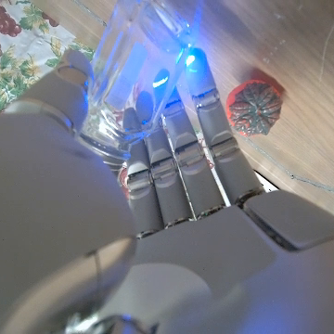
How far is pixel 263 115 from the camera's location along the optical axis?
15.7 cm

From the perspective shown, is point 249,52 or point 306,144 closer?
point 249,52

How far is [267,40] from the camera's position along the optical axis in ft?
0.411

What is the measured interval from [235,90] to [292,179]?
31.1 cm

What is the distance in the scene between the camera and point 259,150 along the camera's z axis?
1.202ft

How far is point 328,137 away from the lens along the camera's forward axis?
0.176m

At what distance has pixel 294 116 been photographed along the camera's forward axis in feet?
0.598

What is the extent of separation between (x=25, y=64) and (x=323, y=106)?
0.624 metres

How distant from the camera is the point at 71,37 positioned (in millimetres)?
525

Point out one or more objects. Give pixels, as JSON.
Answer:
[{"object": "salt shaker", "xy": [132, 74]}]

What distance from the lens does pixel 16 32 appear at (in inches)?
20.22

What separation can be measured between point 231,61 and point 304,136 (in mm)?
105

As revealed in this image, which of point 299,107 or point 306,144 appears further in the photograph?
point 306,144

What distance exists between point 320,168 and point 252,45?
0.192m

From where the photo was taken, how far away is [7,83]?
52.5cm

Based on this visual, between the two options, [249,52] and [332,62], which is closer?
[332,62]

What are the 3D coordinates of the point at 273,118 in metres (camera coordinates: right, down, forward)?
(0.082, -0.035, 0.159)

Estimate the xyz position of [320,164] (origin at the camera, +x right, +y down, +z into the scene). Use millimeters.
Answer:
(183, -3, 241)
